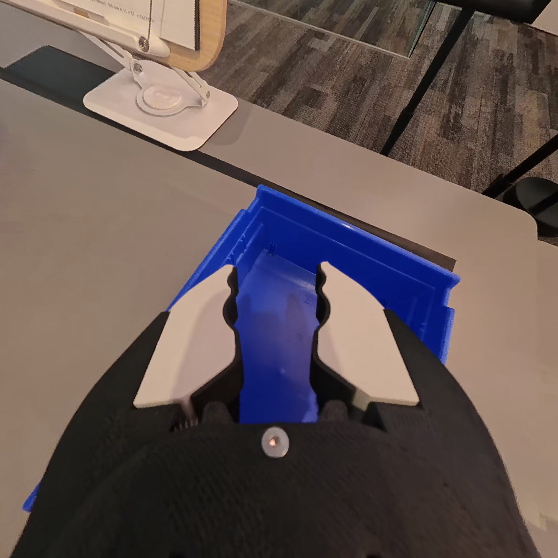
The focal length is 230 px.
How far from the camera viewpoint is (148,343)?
7.9 cm

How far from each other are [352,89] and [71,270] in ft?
6.960

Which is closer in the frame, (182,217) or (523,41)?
(182,217)

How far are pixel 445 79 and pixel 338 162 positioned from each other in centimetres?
234.6

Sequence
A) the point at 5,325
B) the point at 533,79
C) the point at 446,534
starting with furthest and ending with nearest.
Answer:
the point at 533,79 > the point at 5,325 > the point at 446,534

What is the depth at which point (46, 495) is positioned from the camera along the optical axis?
0.046 m

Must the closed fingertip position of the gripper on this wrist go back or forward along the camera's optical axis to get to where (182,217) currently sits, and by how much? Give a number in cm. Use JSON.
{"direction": "forward", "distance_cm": 18.7}

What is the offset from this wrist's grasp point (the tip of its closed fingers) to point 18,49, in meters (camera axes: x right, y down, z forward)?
(-0.484, -0.420, 0.290)

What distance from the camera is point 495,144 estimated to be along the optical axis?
5.217ft

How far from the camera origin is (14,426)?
0.227 metres

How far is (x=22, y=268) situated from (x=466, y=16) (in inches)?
35.43

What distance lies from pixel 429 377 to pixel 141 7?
39.3 cm

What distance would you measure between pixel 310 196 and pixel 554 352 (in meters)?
0.390

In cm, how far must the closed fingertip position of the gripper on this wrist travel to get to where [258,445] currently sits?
10.4

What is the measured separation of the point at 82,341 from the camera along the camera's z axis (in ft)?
0.854

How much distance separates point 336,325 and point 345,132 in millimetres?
1770

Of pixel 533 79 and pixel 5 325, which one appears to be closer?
pixel 5 325

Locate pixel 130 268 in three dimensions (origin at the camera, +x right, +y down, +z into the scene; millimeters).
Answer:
(-189, -13, 297)

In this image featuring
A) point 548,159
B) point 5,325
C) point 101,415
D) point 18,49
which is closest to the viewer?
point 101,415

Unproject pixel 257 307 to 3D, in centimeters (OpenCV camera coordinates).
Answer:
(-2.7, 3.5, 29.0)

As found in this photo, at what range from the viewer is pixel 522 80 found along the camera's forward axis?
1.946 meters

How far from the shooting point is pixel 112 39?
25.2 cm

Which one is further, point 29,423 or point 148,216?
point 148,216

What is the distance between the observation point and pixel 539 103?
1.831 m

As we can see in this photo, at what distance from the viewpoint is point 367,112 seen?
161.3 cm

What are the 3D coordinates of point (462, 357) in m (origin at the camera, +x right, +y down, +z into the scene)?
(0.229, 0.098, 0.293)

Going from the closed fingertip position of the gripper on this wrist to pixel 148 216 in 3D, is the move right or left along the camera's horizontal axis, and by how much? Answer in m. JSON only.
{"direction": "left", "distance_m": 0.182}
